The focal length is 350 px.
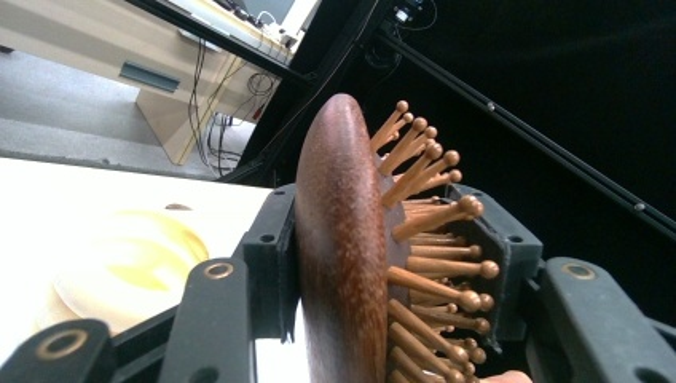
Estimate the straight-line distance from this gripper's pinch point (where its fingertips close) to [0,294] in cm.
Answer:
29.1

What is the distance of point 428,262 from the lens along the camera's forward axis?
0.088 metres

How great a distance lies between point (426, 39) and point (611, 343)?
1480mm

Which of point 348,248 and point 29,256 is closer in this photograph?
point 348,248

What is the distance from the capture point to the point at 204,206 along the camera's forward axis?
1.605 ft

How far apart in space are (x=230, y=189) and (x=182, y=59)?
3.401 ft

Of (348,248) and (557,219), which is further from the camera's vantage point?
(557,219)

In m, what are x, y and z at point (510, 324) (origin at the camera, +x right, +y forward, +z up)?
(0.041, 0.082, -0.032)

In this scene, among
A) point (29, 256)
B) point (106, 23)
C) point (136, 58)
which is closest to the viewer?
point (29, 256)

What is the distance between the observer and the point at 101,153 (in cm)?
140.5

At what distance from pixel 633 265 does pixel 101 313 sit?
4.011 feet

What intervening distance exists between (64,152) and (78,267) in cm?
141.8

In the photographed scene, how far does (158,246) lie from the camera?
9.47 inches

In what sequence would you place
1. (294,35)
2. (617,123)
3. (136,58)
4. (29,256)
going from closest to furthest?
(29,256), (617,123), (136,58), (294,35)

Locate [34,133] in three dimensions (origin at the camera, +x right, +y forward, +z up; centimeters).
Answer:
(-112.8, 127.1, 21.5)

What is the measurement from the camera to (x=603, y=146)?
3.287ft

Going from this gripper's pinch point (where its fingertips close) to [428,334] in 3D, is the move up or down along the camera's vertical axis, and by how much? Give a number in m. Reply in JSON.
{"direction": "down", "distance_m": 0.025}

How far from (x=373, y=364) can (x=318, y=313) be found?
0.049 feet

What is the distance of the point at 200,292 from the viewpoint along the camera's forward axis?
0.066 meters

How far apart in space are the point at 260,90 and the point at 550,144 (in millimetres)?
1252

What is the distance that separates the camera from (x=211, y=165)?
1.841 meters

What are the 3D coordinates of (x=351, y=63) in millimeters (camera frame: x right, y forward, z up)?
(52, 1417, 526)

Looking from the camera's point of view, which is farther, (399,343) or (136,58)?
(136,58)

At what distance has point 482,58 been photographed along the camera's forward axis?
1226mm

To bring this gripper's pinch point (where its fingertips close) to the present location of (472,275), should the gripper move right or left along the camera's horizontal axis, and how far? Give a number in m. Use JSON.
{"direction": "right", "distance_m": 0.023}

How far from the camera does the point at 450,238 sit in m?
0.100

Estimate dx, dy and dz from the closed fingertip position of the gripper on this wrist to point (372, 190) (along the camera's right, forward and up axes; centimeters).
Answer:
(-0.2, -3.8, 0.8)
